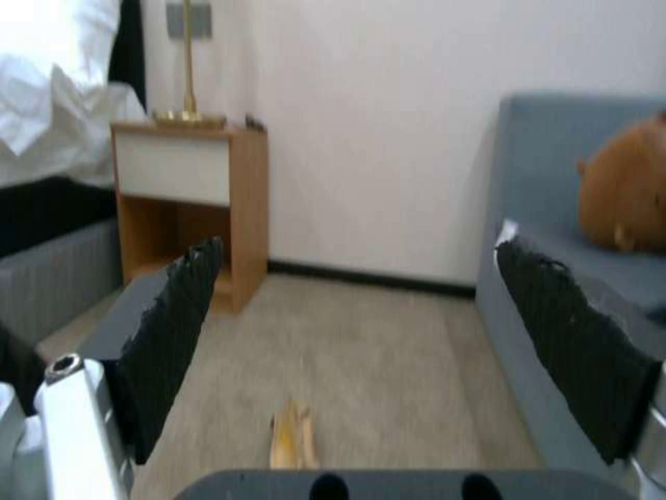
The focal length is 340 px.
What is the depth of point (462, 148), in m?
1.210
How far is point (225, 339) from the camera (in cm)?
98.6
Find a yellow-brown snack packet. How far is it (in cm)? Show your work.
Pixel: (292, 437)
Edges: (272, 434), (313, 434)
Size in the image = 313 − 272 = 41 px
Physical size ≈ 8.1 cm
Distance from the camera = focal length × physical size / size in the image = 340 × 8.1 / 41 = 67.2 cm
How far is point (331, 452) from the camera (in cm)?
68.3
